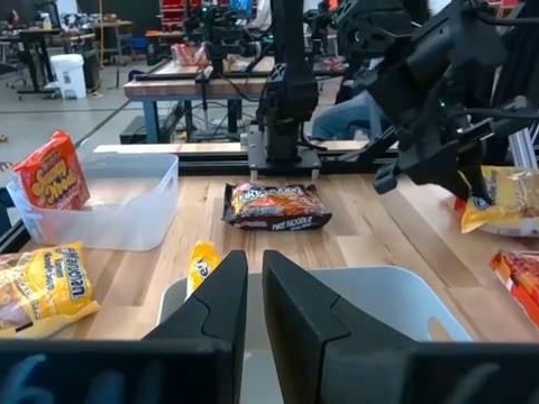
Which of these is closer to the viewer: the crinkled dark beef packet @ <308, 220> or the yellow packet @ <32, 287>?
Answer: The yellow packet.
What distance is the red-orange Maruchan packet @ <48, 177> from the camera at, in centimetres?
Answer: Roughly 46.6 cm.
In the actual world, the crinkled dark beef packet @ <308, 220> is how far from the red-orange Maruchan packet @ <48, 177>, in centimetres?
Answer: Roughly 34.1 cm.
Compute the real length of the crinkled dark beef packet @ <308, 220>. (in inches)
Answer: Roughly 5.4 in.
